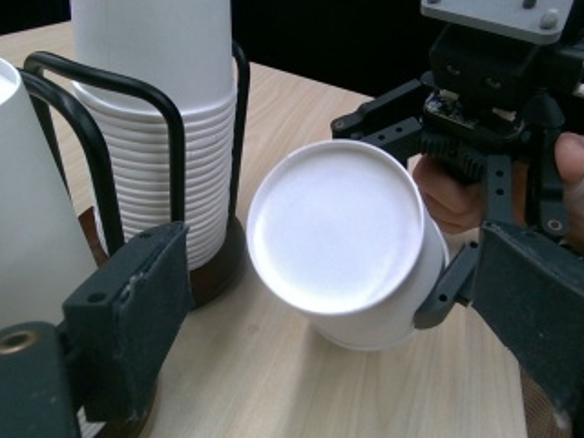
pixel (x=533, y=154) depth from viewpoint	0.182 m.
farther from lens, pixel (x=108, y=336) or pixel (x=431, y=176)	Pixel (x=431, y=176).
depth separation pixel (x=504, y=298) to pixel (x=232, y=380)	0.115 m.
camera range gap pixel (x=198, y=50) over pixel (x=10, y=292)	0.055 m.
